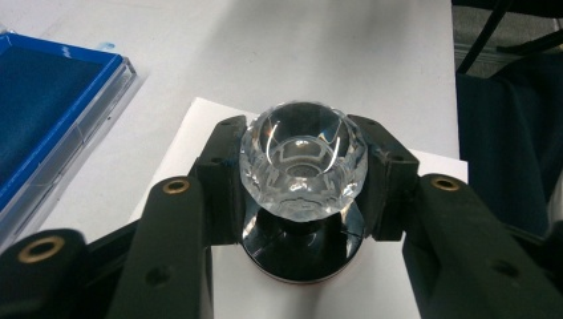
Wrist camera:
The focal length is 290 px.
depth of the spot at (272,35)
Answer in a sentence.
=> From the lens, the spot at (272,35) is about 19.8 cm away.
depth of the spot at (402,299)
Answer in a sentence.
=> From the lens, the spot at (402,299) is about 11.5 cm away.
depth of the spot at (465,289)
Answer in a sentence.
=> From the lens, the spot at (465,289) is about 5.2 cm away.
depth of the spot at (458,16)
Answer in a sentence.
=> From the lens, the spot at (458,16) is about 122.7 cm away.
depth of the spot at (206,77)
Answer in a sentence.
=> From the lens, the spot at (206,77) is about 17.9 cm away.
